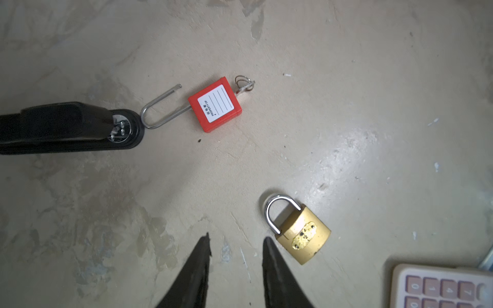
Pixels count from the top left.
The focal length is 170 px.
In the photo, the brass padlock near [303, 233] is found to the right of the gripper.
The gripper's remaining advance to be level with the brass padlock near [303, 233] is 6 cm.
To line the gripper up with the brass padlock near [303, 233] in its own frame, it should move 7 cm right and 7 cm down.
